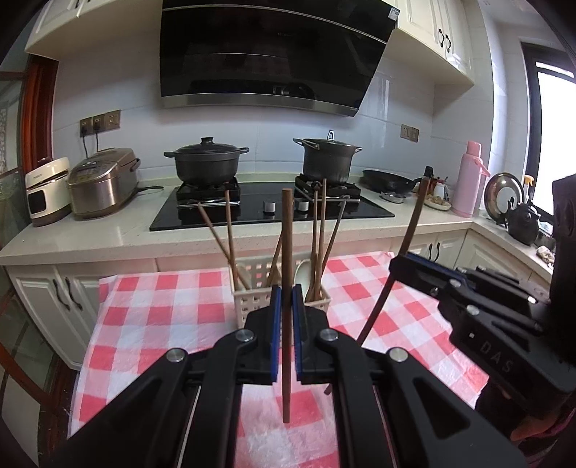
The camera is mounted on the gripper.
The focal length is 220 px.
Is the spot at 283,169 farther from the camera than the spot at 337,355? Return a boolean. true
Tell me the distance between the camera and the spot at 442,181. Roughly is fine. Somewhere near 44 inches.
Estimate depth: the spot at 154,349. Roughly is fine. About 12 inches.
